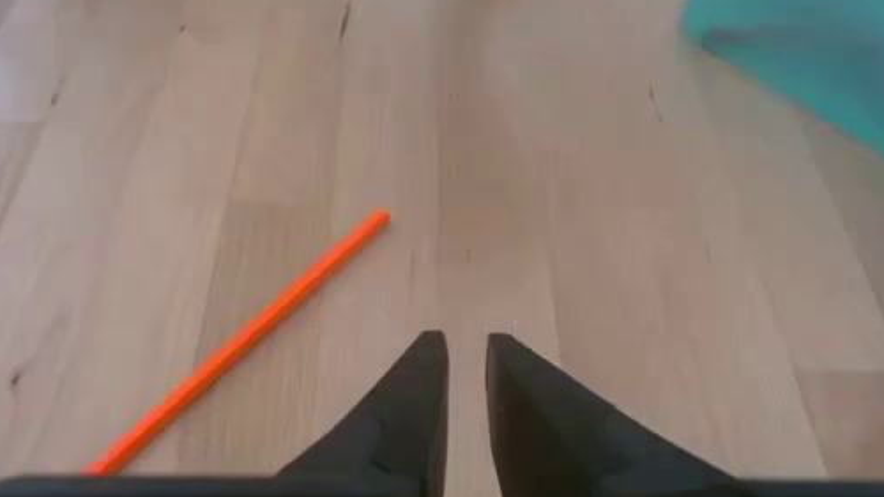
up-down alignment to the orange pencil, tool frame: 71 mm down
horizontal and vertical end effector correction for the teal bin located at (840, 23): 187 mm right, 70 mm up
the orange pencil sideways distance from gripper: 110 mm left
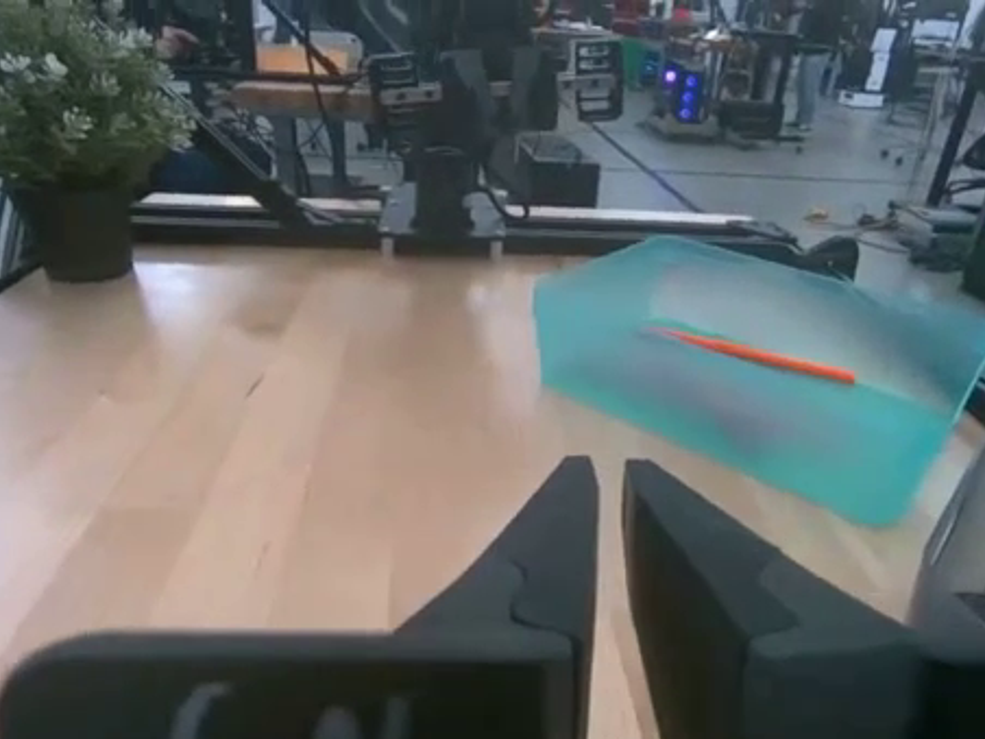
the teal bin located at (837, 443) sideways distance from gripper: 141 mm right
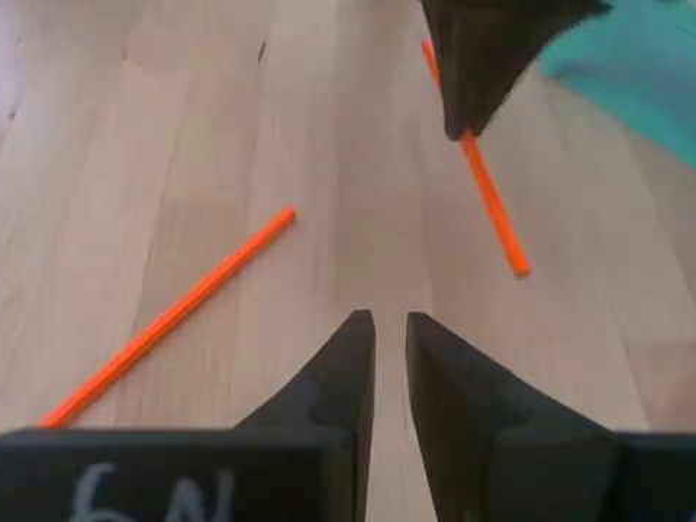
the orange pencil located at (142, 342) sideways distance from gripper: 103 mm left
